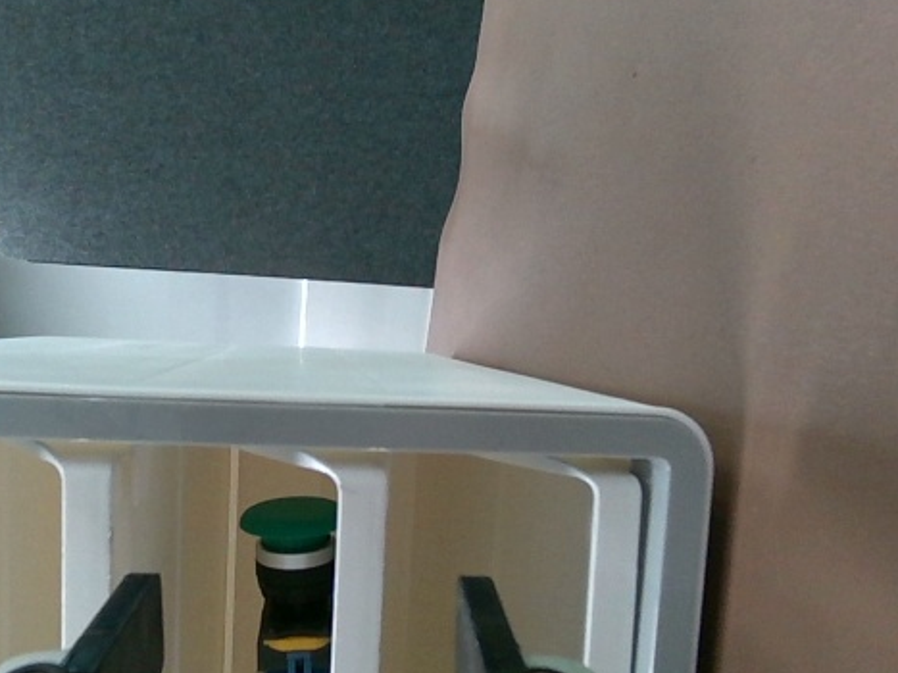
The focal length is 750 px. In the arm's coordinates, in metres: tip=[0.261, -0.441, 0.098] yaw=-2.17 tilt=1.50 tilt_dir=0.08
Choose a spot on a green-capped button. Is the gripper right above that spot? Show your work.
Green-capped button: pixel (285, 595)
Where the gripper would land: (761, 646)
Gap right in the image ≈ -0.079 m
Gap up in the image ≈ 0.052 m
Image right, in the arm's axes = (cos(yaw), sin(yaw)) = (cos(-2.17), sin(-2.17)) = (-0.564, -0.826)
Image up, in the arm's axes = (-sin(yaw), cos(yaw)) = (0.826, -0.564)
Move = gap right · image right + gap up · image up = -0.079 · (-0.564, -0.826) + 0.052 · (0.826, -0.564) = (0.088, 0.036) m
New position = tip + move = (0.261, -0.441) + (0.088, 0.036) = (0.349, -0.405) m
Length of the move = √(0.088² + 0.036²) = 0.095 m
Lined up (within 0.02 m)? 0.095 ≥ 0.02, so no
